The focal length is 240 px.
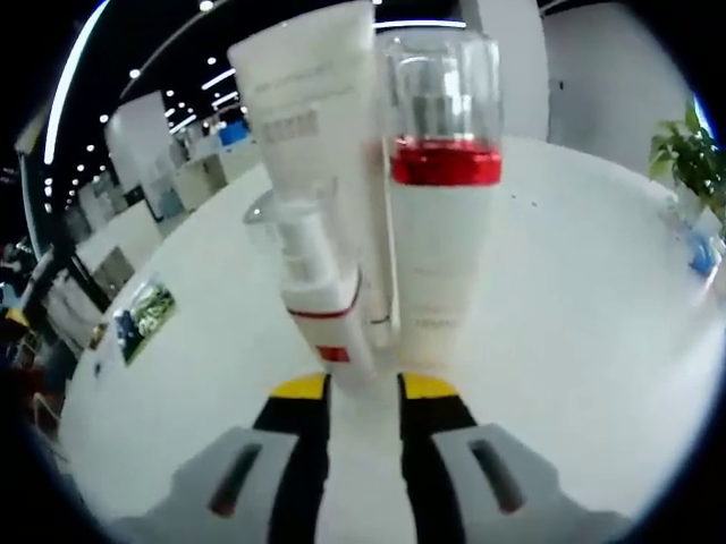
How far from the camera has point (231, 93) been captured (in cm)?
345.3

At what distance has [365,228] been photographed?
0.303ft

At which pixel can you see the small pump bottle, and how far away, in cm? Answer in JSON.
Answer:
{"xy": [323, 297], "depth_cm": 7.9}

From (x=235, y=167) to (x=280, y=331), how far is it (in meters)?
2.88

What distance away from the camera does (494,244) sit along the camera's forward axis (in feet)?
0.72

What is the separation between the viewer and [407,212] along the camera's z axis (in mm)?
76

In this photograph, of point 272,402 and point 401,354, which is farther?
point 401,354

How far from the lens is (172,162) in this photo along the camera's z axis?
2.44 m

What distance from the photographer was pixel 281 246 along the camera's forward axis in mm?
76

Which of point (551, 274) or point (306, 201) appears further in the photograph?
point (551, 274)

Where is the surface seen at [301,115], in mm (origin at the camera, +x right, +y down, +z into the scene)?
(-21, -51, 64)

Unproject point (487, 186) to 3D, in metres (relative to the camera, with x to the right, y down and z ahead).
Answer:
(0.038, -0.026, 0.064)

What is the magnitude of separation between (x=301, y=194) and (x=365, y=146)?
1.11 inches

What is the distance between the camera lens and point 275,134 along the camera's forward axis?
2.76 inches

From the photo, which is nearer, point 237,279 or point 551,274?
point 551,274

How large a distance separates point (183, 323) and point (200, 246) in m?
0.17

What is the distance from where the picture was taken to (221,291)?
0.753 feet

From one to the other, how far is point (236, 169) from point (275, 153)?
9.668 ft
